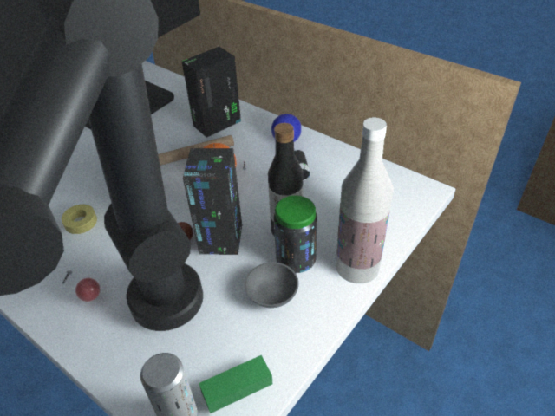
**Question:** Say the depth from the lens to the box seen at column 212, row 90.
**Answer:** 112.2 centimeters.

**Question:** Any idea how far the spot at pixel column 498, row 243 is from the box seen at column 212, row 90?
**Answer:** 148.2 centimeters.

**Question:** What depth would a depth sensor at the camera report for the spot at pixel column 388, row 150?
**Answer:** 136.9 centimeters.

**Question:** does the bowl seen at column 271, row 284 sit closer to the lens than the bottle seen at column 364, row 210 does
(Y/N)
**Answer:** N.

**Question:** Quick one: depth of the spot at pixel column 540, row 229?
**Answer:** 216.4 centimeters.

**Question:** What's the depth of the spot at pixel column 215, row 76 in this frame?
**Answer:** 110.6 centimeters.

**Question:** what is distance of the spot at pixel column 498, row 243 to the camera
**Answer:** 211.9 centimeters.

